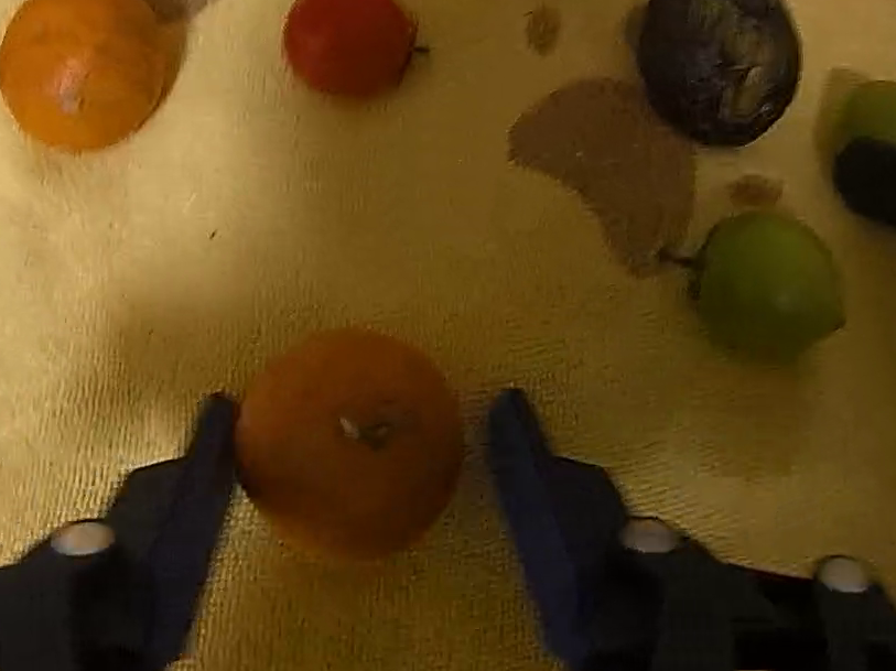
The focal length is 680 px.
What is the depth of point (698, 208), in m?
0.132
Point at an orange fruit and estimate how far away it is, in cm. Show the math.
Position in the image: (352, 444)
Opposite edges: (240, 412), (457, 474)
Size in pixels = √((457 − 240)² + (474 − 412)²) = 226 px
Real size ≈ 3.5 cm
Depth = focal length × real size ÷ size in pixels = 680 × 3.5 ÷ 226 = 10.5 cm
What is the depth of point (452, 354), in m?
0.125
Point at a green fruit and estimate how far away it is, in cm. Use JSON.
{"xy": [768, 290], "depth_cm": 10.7}
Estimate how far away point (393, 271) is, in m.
0.131
